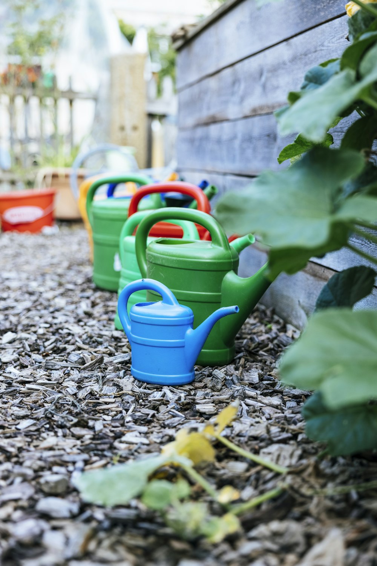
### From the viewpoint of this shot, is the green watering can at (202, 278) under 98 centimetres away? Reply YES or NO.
NO

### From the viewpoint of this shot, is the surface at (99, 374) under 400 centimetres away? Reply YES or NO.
YES

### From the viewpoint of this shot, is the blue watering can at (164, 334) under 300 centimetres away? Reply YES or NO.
YES

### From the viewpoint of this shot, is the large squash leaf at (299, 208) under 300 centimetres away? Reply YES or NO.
YES

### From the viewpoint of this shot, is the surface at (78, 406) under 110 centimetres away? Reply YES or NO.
NO

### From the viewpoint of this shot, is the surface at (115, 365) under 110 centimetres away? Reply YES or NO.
NO

